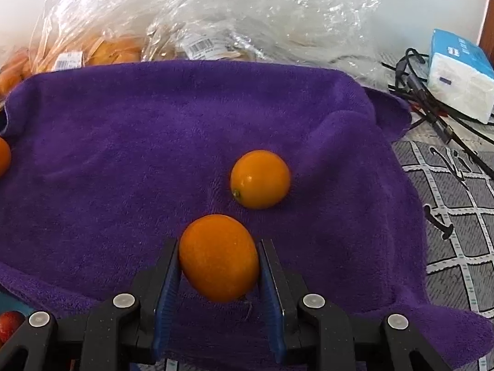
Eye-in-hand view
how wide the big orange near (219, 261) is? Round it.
3 cm
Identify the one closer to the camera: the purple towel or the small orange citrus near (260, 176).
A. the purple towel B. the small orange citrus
B
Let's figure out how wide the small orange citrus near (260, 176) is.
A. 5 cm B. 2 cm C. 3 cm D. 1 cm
C
